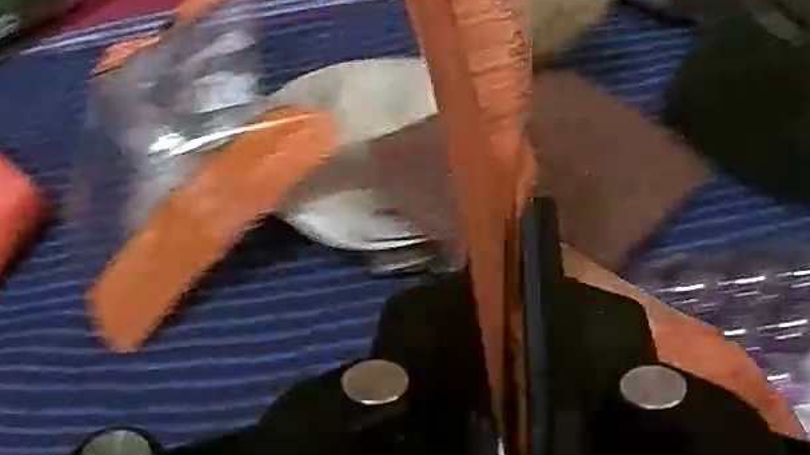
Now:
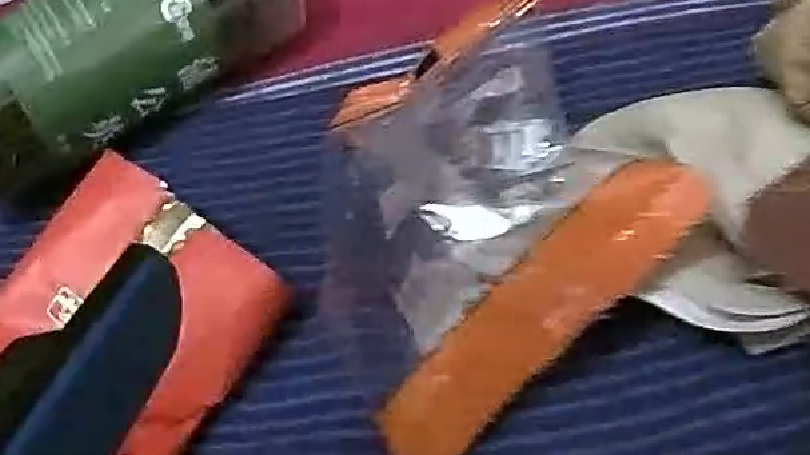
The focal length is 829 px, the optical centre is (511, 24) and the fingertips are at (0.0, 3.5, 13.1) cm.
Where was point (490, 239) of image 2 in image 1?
[172, 163]
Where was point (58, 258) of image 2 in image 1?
out of view
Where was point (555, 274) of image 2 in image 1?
[214, 192]
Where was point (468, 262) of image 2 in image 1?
[161, 182]
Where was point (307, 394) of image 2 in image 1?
[52, 282]
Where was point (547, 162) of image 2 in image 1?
[237, 108]
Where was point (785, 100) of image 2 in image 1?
[435, 70]
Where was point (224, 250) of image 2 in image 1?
out of view
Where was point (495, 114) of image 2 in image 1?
[208, 69]
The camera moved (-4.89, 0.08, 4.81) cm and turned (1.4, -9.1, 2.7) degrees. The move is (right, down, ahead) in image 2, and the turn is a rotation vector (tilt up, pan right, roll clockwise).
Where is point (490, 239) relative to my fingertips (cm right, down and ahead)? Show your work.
In image 1: (172, 163)
Lens distortion: too large to triangulate
Depth ≈ 16.1 cm
Right of the camera = (x - centre x) × depth / focal length = (490 - 511) × 16.1 / 829 = -0.4 cm
Down from the camera = (y - centre y) × depth / focal length = (239 - 24) × 16.1 / 829 = 4.2 cm
From the fingertips = (right, down, depth) - fingertips = (-0.4, 4.2, 16.1) - (0.0, 3.5, 13.1) = (-0.4, 0.7, 3.0) cm
Between the fingers? no
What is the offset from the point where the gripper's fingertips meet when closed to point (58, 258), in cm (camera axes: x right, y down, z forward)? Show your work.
In image 1: out of view, so can't triangulate
Depth ≈ 18.3 cm
Right of the camera ≈ -11.6 cm
Down from the camera ≈ 6.0 cm
From the fingertips = (right, down, depth) - fingertips = (-11.6, 6.0, 18.3) - (0.0, 3.5, 13.1) = (-11.6, 2.5, 5.2) cm
Between the fingers? no
